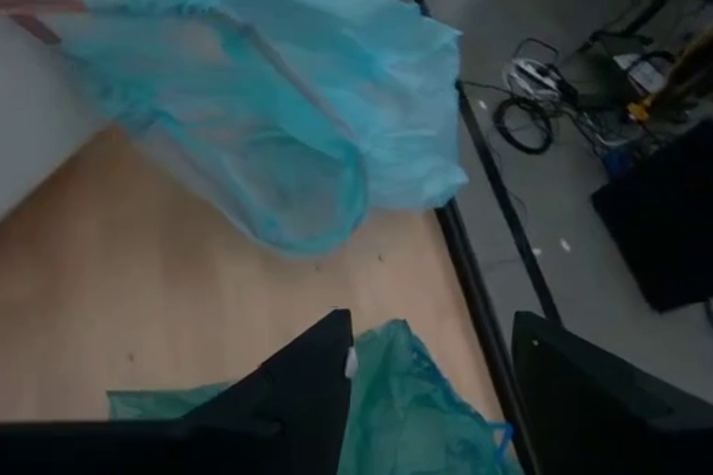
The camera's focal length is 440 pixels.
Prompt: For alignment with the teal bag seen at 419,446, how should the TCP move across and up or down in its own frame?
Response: To center the teal bag seen at 419,446 on the tool axis, the gripper moves 0.2 centimeters right and 20.8 centimeters down.

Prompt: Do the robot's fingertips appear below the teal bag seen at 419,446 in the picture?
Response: No.

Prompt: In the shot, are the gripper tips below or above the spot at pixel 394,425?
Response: In the shot, the gripper tips are above the spot at pixel 394,425.

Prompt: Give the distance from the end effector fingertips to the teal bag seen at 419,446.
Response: About 26.6 centimeters from the teal bag seen at 419,446.

